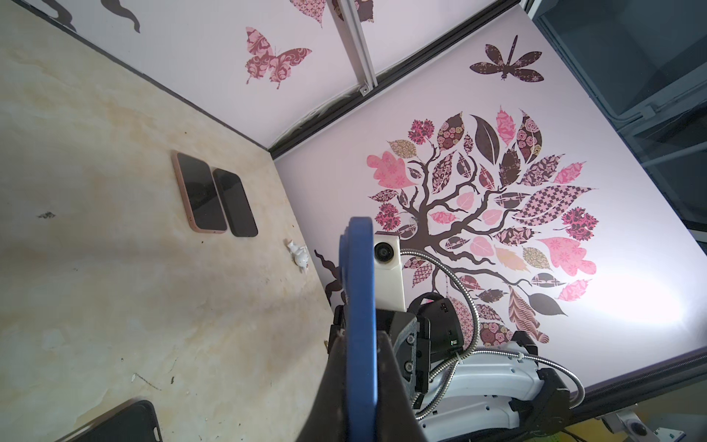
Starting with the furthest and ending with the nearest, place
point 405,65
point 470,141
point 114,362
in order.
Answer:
point 405,65 → point 470,141 → point 114,362

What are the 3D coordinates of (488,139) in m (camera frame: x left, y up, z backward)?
(-0.399, 0.204, -0.757)

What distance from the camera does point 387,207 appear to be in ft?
2.653

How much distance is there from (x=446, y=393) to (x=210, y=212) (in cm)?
47.3

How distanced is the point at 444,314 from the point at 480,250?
1.608 ft

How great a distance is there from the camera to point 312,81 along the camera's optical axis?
0.749m

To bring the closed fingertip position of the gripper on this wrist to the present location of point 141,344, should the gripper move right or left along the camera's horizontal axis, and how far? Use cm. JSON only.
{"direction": "left", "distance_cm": 24.1}

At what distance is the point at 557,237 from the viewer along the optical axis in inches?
27.00

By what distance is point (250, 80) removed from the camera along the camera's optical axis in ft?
2.104

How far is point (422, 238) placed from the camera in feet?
2.536

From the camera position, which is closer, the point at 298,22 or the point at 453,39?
the point at 298,22

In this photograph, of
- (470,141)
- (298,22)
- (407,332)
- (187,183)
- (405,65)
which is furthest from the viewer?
(405,65)

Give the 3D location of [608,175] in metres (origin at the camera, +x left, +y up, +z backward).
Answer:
(-0.682, 0.088, -0.670)

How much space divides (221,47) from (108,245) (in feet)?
1.480

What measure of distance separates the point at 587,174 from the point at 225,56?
0.974 m

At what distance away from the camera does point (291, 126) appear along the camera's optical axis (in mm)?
870

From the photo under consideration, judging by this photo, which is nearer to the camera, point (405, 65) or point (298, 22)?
point (298, 22)

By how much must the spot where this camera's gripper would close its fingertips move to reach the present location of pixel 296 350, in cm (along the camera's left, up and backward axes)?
(12.5, -22.0, -42.0)

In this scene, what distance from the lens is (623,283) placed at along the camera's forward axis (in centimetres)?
63.8

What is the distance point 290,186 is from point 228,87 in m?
0.355

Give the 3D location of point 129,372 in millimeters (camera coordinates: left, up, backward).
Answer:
(237, -157, -257)

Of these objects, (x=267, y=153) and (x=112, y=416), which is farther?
(x=267, y=153)

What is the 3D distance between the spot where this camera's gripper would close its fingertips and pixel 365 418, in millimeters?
35

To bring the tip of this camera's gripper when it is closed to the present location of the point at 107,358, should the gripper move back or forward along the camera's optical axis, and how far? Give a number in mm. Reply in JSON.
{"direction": "forward", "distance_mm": 153}

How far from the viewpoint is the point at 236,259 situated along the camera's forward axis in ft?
1.553

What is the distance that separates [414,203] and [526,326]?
440 mm

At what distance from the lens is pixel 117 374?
0.248 m
